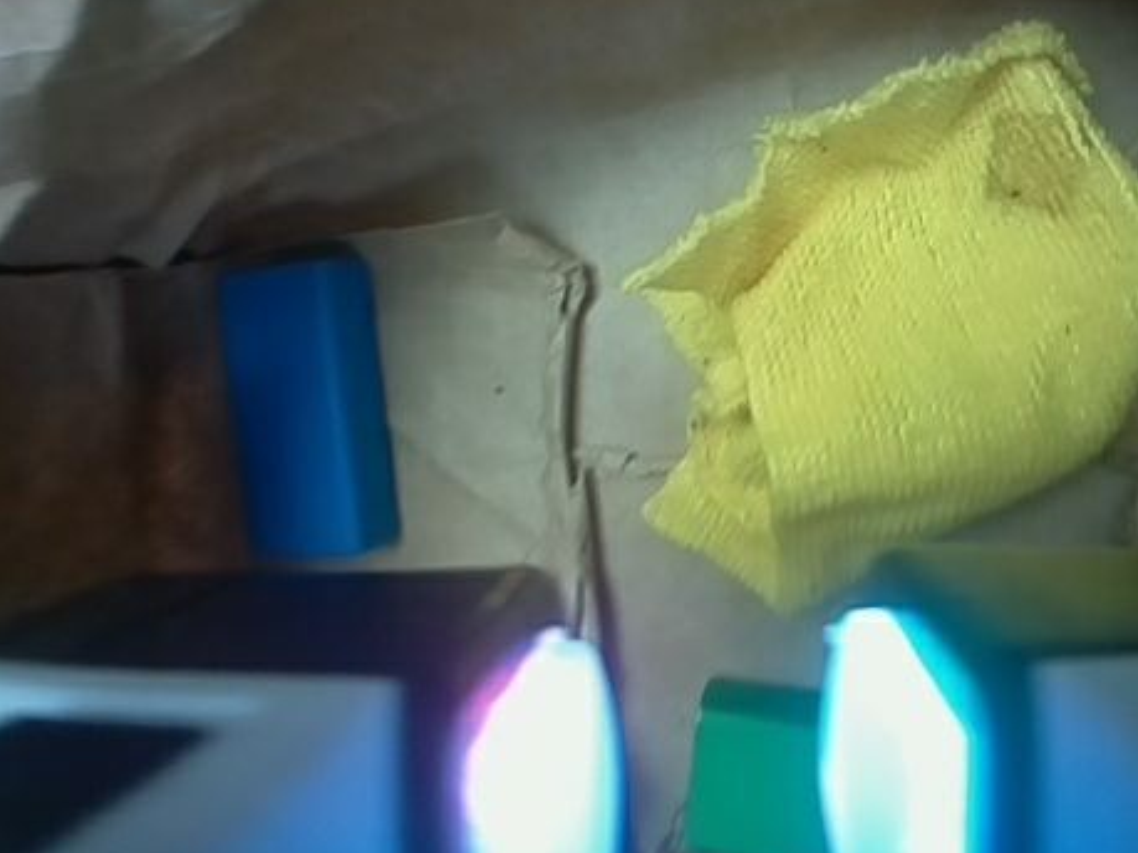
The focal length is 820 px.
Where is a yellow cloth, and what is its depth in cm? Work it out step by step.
Position in the image: (921, 313)
Opposite edges: (787, 118), (985, 509)
Size in pixels = √((985 - 787)² + (509 - 118)²) = 438 px
True size ≈ 7.0 cm
Depth = focal length · true size / size in pixels = 820 · 7.0 / 438 = 13.1 cm
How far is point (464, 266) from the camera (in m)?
0.172
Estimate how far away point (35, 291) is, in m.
0.144
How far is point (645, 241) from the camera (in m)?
0.165
